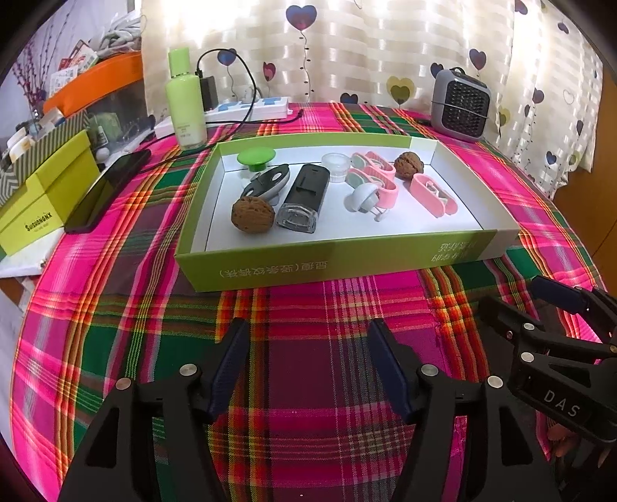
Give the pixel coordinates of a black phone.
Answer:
(108, 189)

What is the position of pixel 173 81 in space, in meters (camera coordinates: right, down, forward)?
(-0.172, -0.230, 0.199)

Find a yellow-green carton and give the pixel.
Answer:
[39,201]

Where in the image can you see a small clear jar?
[334, 164]

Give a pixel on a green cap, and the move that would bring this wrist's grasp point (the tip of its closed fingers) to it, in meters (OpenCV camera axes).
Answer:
(257, 158), offset (-0.042, -0.120, 0.049)

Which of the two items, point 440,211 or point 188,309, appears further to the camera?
point 440,211

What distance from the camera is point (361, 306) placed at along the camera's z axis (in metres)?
0.131

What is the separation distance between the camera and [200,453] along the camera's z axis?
0.133ft

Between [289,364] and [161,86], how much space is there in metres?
0.612

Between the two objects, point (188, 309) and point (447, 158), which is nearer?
point (188, 309)

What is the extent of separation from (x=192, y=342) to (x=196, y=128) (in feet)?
0.930

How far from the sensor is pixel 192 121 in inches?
9.85

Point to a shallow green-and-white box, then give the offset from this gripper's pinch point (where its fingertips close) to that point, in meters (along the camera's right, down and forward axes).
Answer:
[339,267], offset (0.018, -0.032, 0.001)

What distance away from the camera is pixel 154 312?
4.98 inches

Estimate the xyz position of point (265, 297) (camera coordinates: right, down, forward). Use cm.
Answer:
(-2.5, 2.0, 13.5)

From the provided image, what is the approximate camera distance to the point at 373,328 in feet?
0.337

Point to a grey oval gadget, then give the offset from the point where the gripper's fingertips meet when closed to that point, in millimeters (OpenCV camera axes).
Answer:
(268,182), offset (-30, -96, 41)

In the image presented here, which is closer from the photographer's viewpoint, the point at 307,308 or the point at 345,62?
the point at 307,308

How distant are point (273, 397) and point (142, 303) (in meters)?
0.107

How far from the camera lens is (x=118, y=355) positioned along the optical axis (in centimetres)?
10.6

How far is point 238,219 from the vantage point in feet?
0.496

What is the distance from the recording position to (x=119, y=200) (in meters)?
0.208
